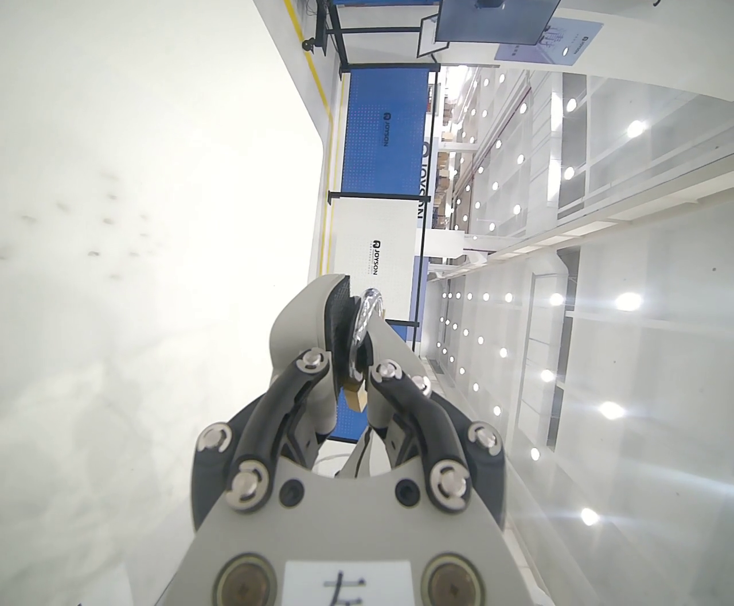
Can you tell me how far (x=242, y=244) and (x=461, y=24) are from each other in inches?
107.15

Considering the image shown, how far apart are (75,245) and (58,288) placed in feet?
0.096

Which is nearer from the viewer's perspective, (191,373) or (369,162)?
(191,373)

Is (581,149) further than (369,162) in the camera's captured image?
Yes

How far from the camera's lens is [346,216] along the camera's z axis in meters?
3.188

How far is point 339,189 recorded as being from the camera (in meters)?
3.187

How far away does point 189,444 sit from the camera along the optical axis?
0.314 metres

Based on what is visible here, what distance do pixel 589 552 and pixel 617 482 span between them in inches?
51.07

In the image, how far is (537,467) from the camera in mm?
5276

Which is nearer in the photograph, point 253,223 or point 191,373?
point 191,373

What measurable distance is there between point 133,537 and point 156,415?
0.123m

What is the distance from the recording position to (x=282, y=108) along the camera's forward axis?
0.412 metres

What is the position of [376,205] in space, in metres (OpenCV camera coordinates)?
(0.229, -1.106, 3.099)

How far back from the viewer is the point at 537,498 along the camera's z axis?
5114mm

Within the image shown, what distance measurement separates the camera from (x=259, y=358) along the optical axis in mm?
467

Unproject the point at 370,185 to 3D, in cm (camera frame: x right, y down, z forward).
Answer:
(16.4, -134.5, 310.0)

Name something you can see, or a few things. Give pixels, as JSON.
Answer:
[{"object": "shackle", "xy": [368, 307]}, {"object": "white label", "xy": [347, 580]}]

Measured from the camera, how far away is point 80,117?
0.502ft
